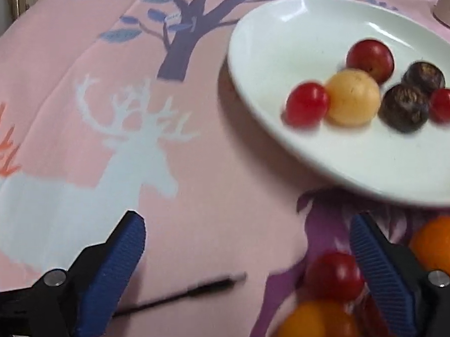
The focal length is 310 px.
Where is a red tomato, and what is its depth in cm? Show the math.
Location: (307, 103)
Opposite edges: (285, 104), (329, 104)
Span in pixels = 329 - 285 = 44 px
True span ≈ 2.8 cm
Distance = focal length × true span / span in pixels = 310 × 2.8 / 44 = 19.7 cm
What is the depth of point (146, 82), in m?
0.236
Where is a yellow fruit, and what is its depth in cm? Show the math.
Location: (352, 89)
Opposite edges: (351, 69), (355, 126)
Span in pixels = √((355 - 351)² + (126 - 69)²) = 57 px
True span ≈ 4.0 cm
Distance = focal length × true span / span in pixels = 310 × 4.0 / 57 = 21.8 cm
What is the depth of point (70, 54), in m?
0.246
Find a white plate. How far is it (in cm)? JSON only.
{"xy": [291, 41], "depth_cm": 27.6}
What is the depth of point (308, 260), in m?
0.158
